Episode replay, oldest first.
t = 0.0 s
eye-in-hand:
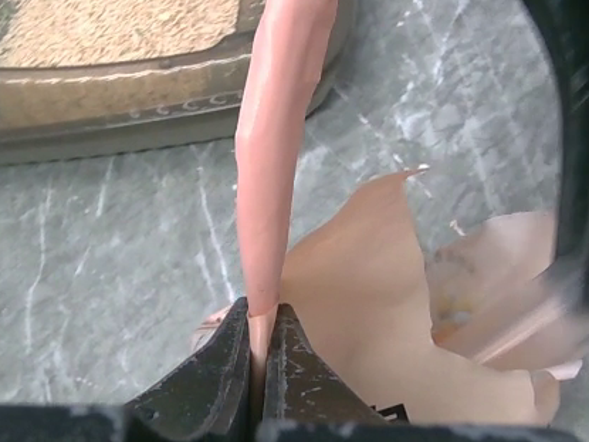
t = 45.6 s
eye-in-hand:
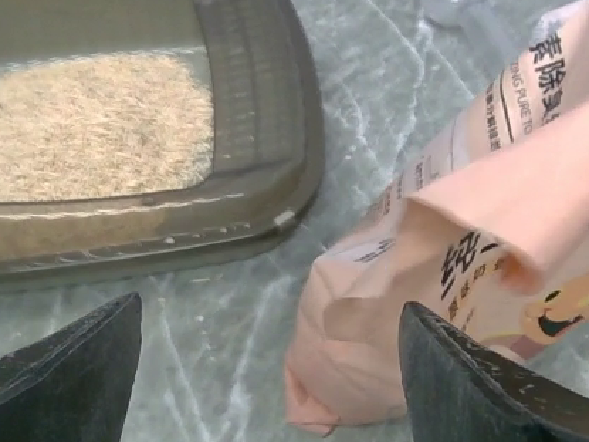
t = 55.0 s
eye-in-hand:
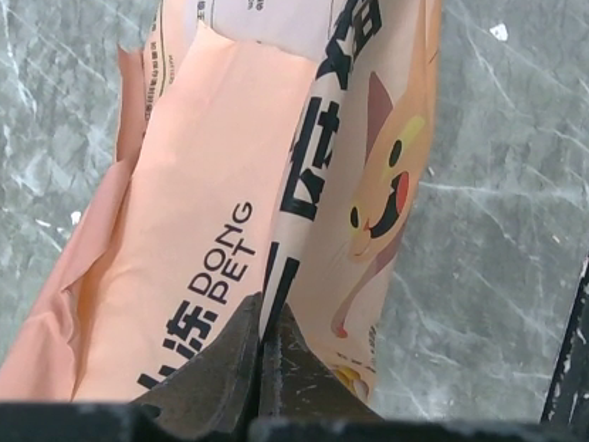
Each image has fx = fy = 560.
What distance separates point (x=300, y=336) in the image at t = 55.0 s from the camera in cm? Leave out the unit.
11.4
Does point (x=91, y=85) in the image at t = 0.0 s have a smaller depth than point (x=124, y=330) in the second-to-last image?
No
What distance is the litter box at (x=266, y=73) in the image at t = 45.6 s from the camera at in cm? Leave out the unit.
39.1
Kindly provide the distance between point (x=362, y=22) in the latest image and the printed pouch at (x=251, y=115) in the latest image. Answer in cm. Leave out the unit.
6.1
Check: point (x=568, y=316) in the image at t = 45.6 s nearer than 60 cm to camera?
Yes
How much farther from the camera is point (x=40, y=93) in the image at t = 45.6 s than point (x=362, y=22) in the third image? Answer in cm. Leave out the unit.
33.6
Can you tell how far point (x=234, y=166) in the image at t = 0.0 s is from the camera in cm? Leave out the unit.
39.7
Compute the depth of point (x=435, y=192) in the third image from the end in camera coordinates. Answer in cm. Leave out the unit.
36.3
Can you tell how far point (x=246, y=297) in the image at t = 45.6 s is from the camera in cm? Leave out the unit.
38.3
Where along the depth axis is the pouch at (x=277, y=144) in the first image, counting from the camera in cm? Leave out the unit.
10.3
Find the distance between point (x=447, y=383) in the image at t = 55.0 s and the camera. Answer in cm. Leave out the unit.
26.5
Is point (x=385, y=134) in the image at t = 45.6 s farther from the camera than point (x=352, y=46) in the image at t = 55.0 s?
Yes
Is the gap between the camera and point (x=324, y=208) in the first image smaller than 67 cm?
Yes
